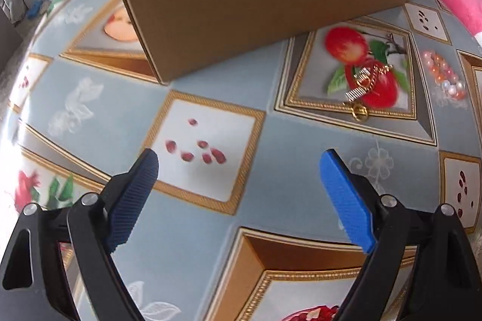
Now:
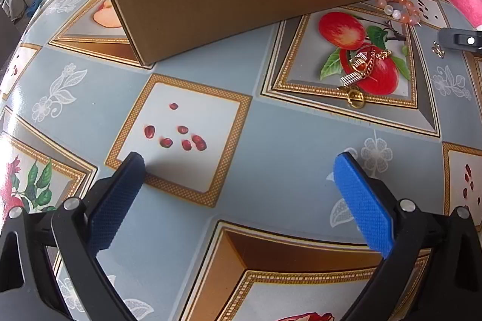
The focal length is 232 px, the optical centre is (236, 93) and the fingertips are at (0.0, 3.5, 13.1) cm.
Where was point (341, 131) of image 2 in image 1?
[347, 142]
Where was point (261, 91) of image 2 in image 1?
[274, 107]
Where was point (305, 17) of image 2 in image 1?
[312, 33]
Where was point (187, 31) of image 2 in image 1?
[203, 49]
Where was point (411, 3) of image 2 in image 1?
[412, 15]
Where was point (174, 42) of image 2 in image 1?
[190, 59]
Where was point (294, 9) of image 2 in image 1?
[302, 26]
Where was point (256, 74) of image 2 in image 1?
[269, 90]
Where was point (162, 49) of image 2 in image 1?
[179, 67]
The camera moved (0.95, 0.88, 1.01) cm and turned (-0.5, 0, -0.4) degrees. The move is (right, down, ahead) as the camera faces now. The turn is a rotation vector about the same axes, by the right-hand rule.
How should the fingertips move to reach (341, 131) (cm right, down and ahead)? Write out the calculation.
In image 1: (347, 142)
Lens distortion: too large to triangulate
Depth: about 12.0 cm
Right of the camera: about 5.9 cm
Down from the camera: about 2.1 cm
Offset = (right, down, depth) - fingertips = (5.9, 2.1, 12.0) - (0.0, 3.5, 13.1) = (5.9, -1.4, -1.1) cm
Between the fingers? no
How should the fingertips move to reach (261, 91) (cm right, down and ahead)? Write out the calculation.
In image 1: (274, 107)
Lens distortion: small
With the camera's turn undone = (274, 107) rotated by (0.5, 0, 0.4) degrees = (274, 105)
Parallax in y = 105 - 91 = 14 px
Pixels from centre = 105 - 93 = 12 px
Depth = (focal length * move down - pixels from centre * move ahead) / parallax = (232 * 0.88 - 12 * 1.01) / 14 = (204.16 - 12.12) / 14 = 192.04 / 14 = 13.7 cm
Right of the camera = (x - centre x) * depth / focal length = (261 - 236) * 13.7 / 232 = 1.5 cm
Down from the camera = (y - centre y) * depth / focal length = (91 - 93) * 13.7 / 232 = -0.1 cm
Offset = (right, down, depth) - fingertips = (1.5, -0.1, 13.7) - (0.0, 3.5, 13.1) = (1.5, -3.6, 0.6) cm
Between the fingers? no
